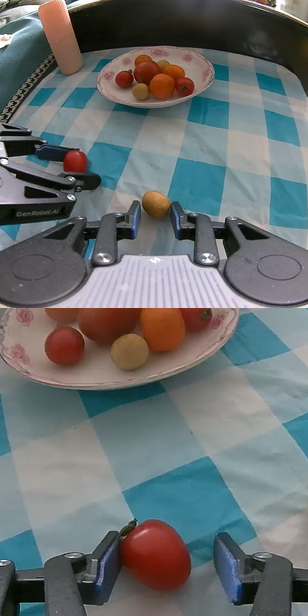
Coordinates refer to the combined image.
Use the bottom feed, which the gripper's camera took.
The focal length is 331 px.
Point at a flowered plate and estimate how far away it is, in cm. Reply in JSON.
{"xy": [21, 313], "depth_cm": 23.3}
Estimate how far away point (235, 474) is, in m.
0.192
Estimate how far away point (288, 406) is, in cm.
21.7
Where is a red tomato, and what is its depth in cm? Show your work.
Pixel: (156, 556)
Endpoints: (155, 519), (155, 590)
Apparent size = 590 − 519 = 71 px
True size ≈ 3.2 cm
Distance from the camera = focal length × true size / apparent size = 331 × 3.2 / 71 = 14.9 cm
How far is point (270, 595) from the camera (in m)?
0.081
